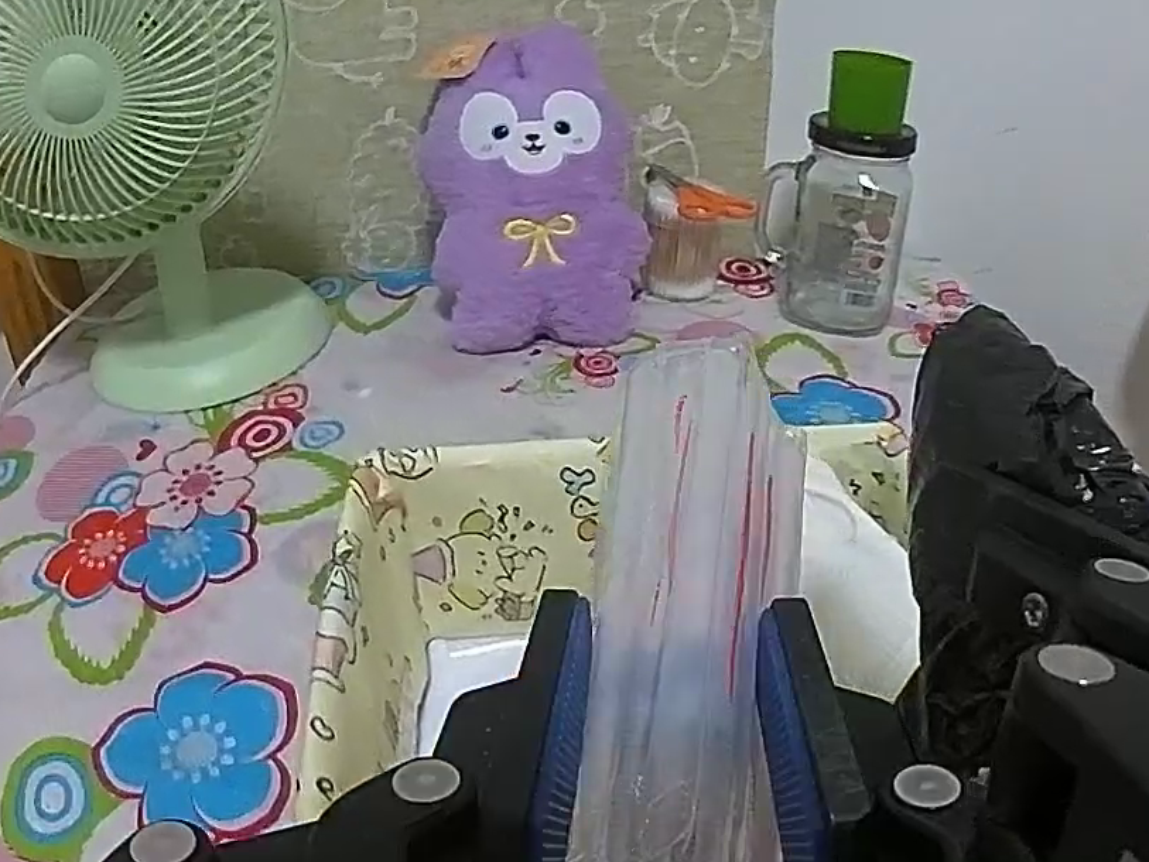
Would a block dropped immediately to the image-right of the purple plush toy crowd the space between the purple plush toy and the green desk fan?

No.

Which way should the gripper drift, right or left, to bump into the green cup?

Right.

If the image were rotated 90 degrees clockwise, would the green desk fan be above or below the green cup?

Above.

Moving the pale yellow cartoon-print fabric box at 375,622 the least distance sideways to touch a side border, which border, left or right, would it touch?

Left.

